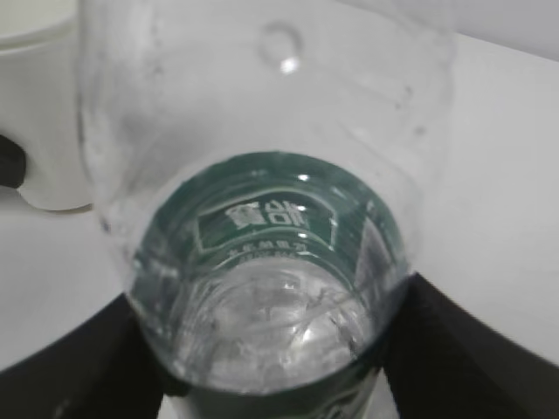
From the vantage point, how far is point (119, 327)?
8.3cm

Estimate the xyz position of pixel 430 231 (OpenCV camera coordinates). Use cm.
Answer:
(6.9, 1.8, 20.0)

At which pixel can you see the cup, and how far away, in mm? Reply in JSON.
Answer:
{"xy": [44, 104], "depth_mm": 167}

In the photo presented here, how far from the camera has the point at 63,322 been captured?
0.166m

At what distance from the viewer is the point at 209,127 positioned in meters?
0.268

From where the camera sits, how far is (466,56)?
337 mm

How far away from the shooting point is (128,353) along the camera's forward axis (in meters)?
0.082

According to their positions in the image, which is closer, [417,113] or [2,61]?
[2,61]

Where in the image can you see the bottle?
(272, 252)

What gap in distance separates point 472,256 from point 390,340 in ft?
0.335

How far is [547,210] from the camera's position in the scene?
0.210 metres

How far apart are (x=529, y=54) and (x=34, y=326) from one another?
0.371m

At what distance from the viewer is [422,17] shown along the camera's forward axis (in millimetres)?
374

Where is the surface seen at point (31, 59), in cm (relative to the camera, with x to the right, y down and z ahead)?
(-8.8, -4.7, 15.2)

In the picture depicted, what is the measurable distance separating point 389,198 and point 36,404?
0.606ft

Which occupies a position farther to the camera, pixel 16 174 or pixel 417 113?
pixel 417 113

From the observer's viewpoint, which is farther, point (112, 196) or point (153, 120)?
point (153, 120)

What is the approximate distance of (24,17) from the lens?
0.164 metres

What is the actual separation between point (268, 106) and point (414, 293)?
0.211 metres
